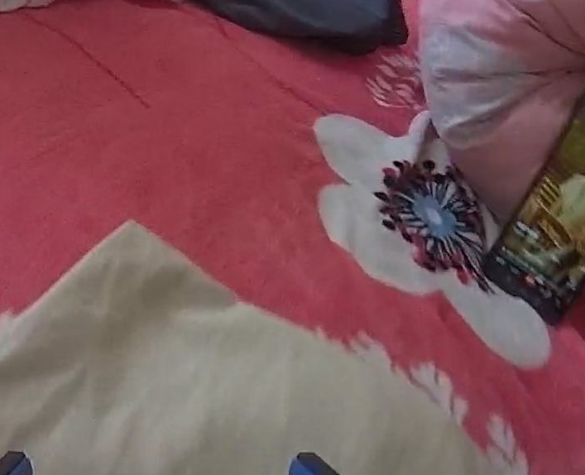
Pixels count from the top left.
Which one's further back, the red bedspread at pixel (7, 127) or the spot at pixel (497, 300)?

the spot at pixel (497, 300)

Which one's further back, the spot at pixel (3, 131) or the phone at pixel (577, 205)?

the phone at pixel (577, 205)

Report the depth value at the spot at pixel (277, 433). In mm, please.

approx. 241 millimetres

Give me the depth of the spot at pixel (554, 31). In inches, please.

approx. 14.9 inches

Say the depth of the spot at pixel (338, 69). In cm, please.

approx. 54.6 centimetres

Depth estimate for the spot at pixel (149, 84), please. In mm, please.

approx. 398 millimetres

